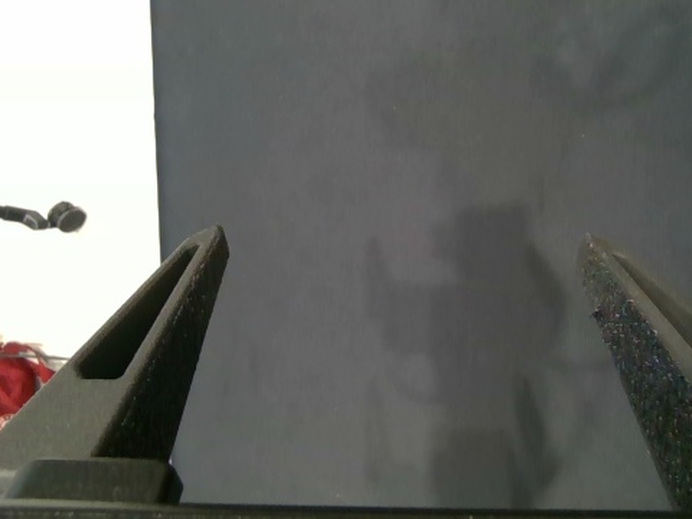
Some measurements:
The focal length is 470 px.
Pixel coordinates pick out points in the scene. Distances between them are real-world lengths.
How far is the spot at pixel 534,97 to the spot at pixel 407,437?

around 24.4 cm

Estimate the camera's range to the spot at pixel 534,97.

around 28.2 cm

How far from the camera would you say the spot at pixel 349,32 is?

around 30.8 cm

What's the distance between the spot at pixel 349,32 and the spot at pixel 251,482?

around 34.4 cm

